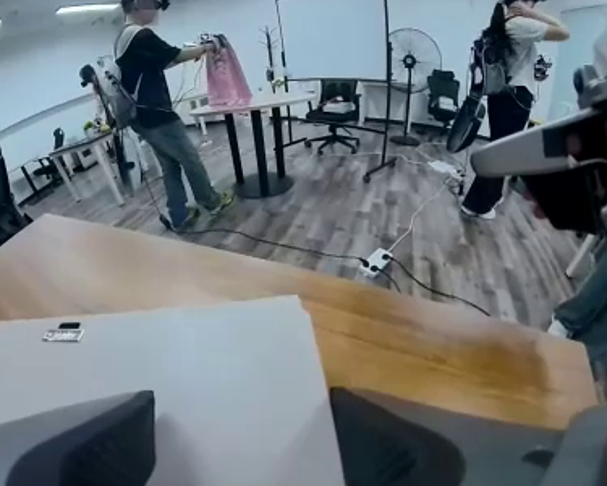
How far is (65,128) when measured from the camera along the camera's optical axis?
316.4cm

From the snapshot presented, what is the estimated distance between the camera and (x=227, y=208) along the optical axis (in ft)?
6.235

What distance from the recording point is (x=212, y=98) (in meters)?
1.588

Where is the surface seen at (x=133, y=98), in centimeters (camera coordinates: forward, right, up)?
(106.8, -89.2, 85.7)

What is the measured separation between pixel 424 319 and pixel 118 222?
7.898ft

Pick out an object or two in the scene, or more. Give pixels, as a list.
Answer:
- folder (212, 394)

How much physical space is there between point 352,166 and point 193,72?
415.6cm

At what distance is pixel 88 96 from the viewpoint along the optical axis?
3.485m

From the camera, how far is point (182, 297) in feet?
0.694

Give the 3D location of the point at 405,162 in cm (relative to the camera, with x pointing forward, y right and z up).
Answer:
(267.7, 113.1, 88.0)

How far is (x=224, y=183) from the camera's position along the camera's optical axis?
2305mm

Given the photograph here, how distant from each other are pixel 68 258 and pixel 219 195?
1612 mm

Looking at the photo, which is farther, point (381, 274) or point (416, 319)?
point (381, 274)

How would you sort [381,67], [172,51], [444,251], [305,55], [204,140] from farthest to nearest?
[204,140] → [305,55] → [381,67] → [444,251] → [172,51]

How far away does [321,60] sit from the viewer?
83.91 inches

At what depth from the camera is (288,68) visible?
2406 mm

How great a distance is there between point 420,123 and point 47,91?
6.709 m

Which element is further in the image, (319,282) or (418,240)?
(418,240)
